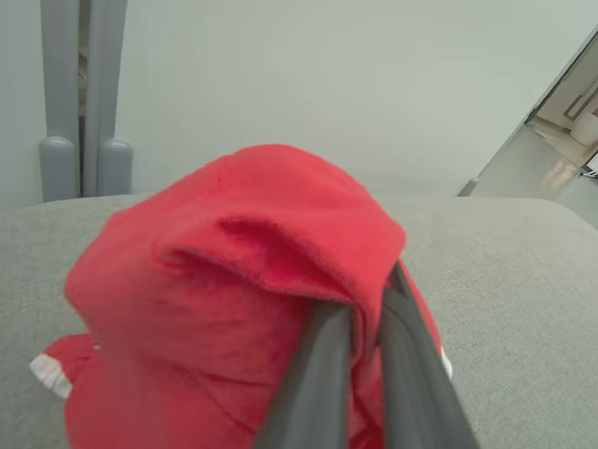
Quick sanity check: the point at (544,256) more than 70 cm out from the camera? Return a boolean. false
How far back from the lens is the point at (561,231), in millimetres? 585 mm
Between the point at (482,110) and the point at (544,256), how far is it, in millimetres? 485 mm
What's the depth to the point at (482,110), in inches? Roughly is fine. 32 in
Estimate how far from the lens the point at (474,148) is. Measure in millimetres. 924 mm
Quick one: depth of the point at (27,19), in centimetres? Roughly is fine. 41 cm
